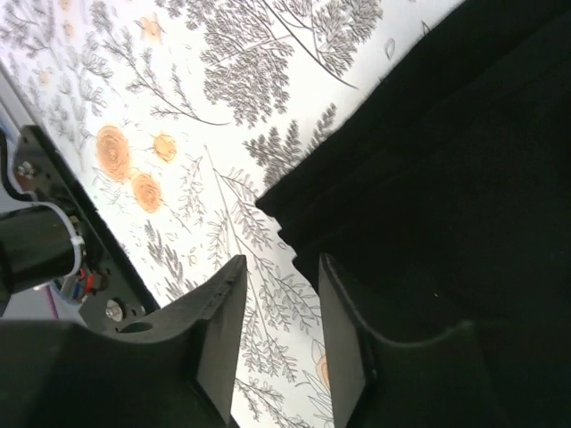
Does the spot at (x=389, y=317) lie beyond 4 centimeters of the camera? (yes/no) Yes
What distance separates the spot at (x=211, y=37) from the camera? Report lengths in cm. Roughly 18.0 centimeters
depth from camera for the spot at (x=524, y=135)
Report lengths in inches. Roughly 4.5 inches
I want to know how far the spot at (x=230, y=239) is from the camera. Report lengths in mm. Roughly 208 millimeters
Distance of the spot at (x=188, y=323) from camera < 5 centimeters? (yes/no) No
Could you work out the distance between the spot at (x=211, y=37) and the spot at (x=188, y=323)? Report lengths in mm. Roughly 157 millimeters
